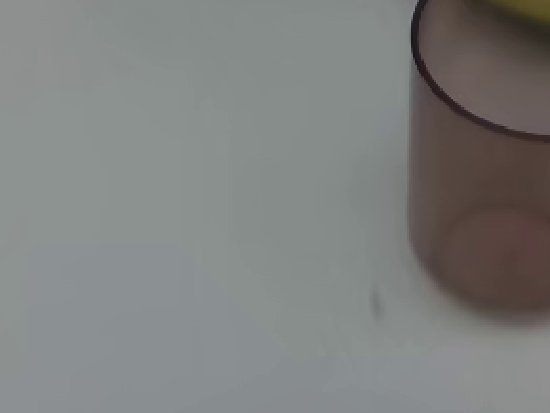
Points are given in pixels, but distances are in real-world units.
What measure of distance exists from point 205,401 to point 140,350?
25 mm

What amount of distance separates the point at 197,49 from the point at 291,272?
96mm

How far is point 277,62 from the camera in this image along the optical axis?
437 mm

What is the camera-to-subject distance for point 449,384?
1.200 ft

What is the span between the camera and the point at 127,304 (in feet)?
1.247

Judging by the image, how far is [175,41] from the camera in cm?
44.2

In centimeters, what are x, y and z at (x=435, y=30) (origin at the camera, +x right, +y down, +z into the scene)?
(4.1, -4.5, 33.1)

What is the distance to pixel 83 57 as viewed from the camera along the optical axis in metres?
0.437

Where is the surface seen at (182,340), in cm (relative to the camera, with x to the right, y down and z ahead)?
(-2.7, 3.9, 37.3)

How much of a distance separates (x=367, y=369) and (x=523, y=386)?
0.043 meters

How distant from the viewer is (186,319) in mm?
377

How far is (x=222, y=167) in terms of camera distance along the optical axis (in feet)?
1.347

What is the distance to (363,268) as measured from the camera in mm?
388

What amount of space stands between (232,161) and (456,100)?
9.2 centimetres

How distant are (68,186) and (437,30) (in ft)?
0.444

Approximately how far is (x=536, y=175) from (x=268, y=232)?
10.4cm

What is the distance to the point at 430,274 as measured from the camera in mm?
380

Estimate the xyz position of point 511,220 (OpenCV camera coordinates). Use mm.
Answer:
(60, 3, 333)
